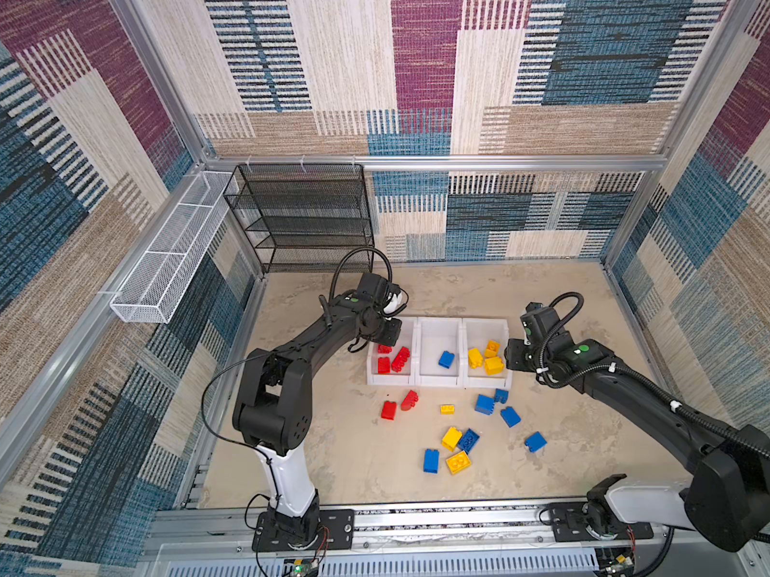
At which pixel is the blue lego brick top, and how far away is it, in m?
(500, 395), 0.909 m
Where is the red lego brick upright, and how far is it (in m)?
(389, 409), 0.922 m
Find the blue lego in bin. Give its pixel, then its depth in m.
(446, 359), 0.995 m
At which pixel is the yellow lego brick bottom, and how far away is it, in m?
(453, 436), 0.845 m
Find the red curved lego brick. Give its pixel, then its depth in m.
(410, 399), 0.904 m
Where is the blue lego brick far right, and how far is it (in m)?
(535, 441), 0.855 m
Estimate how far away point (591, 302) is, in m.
1.133
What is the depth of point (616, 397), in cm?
53.8
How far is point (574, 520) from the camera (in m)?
0.747
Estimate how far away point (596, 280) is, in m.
1.189
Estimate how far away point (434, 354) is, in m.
1.001
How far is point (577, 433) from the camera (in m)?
0.871
